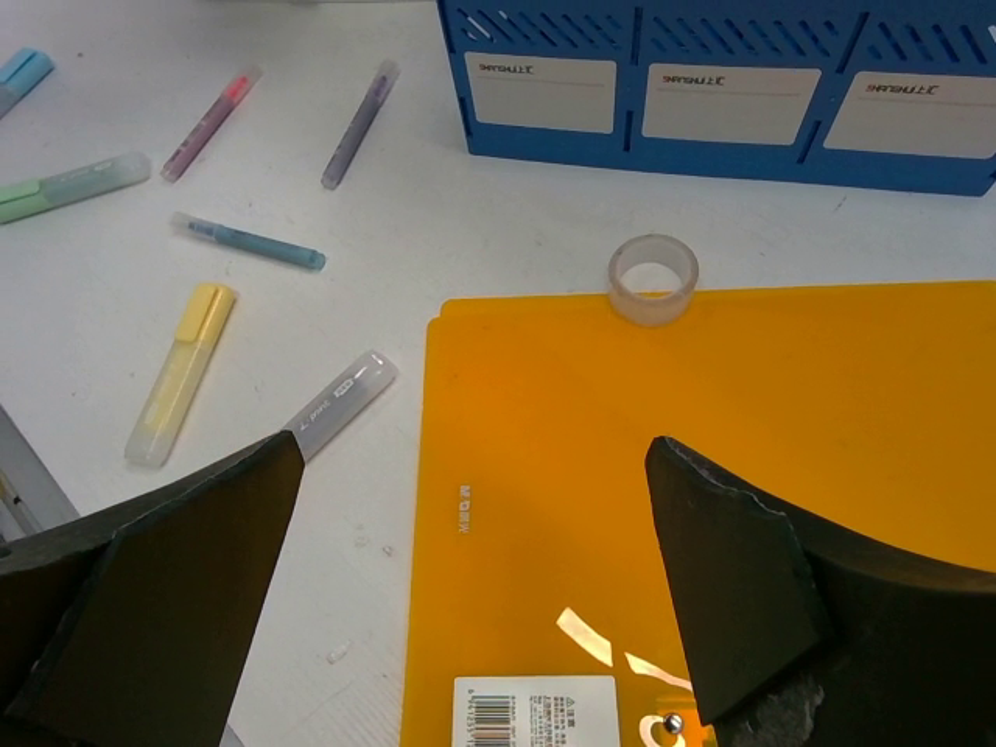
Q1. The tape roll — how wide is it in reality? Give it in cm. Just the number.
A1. 4.7

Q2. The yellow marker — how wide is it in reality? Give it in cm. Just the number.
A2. 2.4

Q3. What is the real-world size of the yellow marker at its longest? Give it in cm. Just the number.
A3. 11.7

